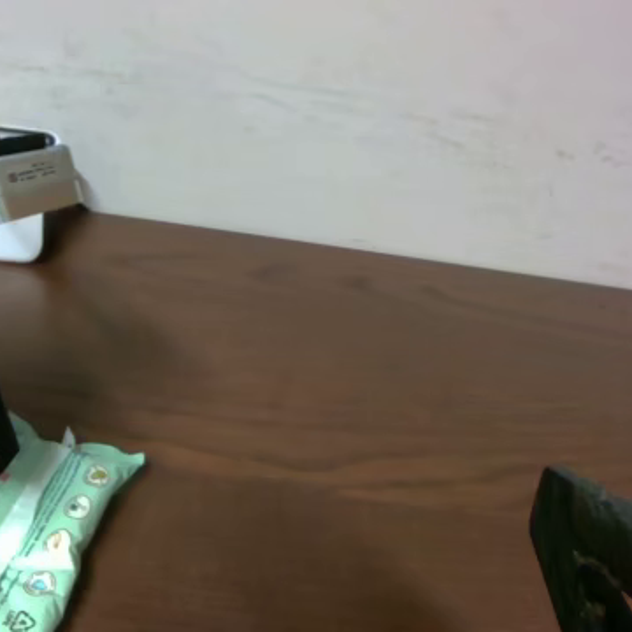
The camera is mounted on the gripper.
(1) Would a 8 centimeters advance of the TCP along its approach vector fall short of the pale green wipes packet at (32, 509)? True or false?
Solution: True.
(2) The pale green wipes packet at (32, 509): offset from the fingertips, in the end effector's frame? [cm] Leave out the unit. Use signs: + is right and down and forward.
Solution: (-9.0, 11.1, 11.9)
